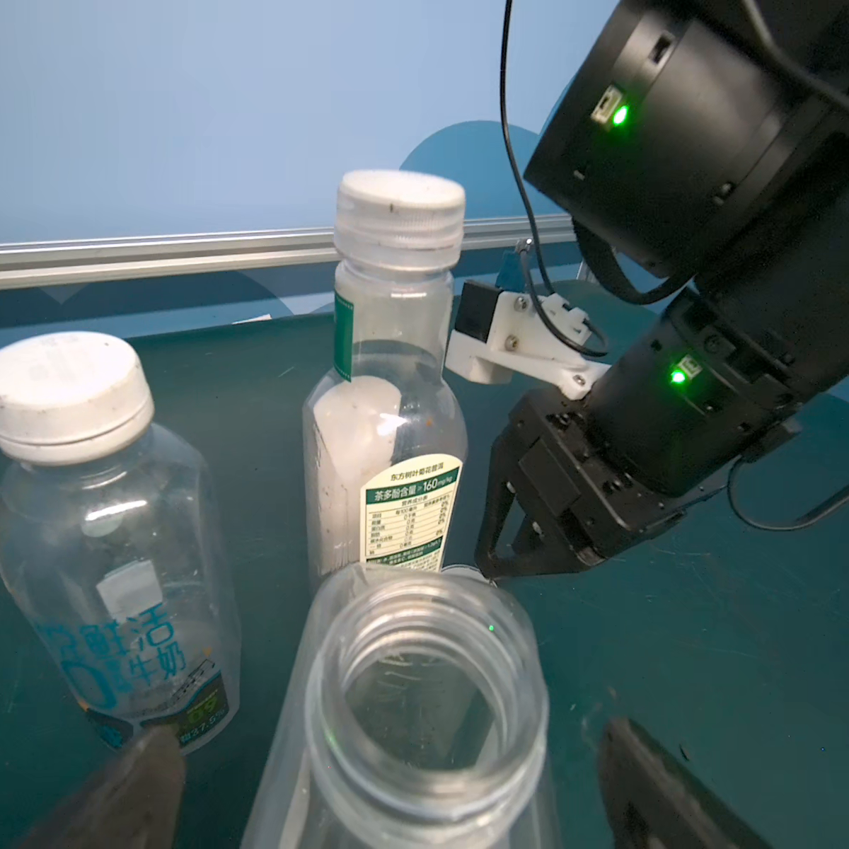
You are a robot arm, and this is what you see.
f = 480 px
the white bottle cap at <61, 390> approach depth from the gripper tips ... 5.2 centimeters
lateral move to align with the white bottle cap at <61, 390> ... left: 8.2 centimeters
